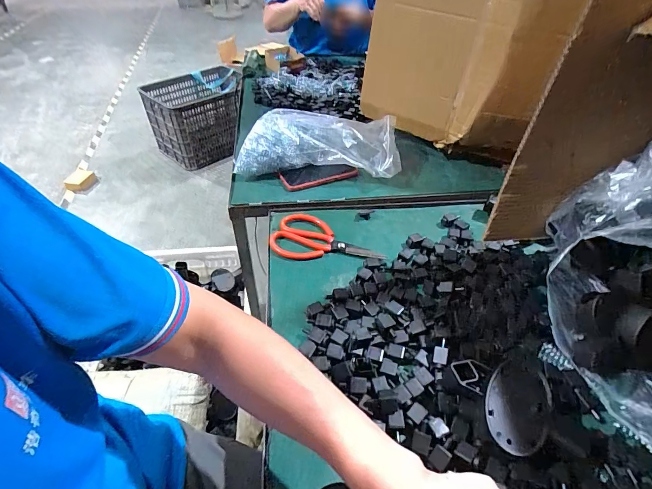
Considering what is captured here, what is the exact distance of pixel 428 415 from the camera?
39.4 cm

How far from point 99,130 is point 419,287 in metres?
2.302

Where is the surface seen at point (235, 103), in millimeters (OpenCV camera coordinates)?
(-485, -762, 1900)

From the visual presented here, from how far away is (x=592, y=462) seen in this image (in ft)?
1.211

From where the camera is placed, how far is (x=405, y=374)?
0.439 m

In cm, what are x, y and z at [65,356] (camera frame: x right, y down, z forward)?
(-17.8, 7.7, 24.1)

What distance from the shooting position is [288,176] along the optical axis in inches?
30.43

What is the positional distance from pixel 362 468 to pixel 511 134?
0.692 meters

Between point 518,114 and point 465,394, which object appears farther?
point 518,114

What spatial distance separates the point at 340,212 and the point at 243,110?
0.544 metres

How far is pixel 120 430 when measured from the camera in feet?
1.239

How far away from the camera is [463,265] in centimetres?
54.4

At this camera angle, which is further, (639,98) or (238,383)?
(639,98)

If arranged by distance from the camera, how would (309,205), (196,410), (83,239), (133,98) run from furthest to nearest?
(133,98)
(309,205)
(196,410)
(83,239)

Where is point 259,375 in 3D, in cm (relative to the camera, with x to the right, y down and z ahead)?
(-5.4, 10.7, 28.7)

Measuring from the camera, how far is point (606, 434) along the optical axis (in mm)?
392

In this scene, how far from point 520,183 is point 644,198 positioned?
135 mm

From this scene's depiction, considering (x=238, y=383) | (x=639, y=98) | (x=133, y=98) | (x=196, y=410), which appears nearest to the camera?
(x=238, y=383)

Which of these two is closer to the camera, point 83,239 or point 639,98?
point 83,239

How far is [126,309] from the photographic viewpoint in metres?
0.246

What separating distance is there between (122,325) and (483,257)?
0.521 m

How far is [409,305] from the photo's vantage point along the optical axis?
0.500 meters

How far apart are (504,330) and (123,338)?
448 millimetres
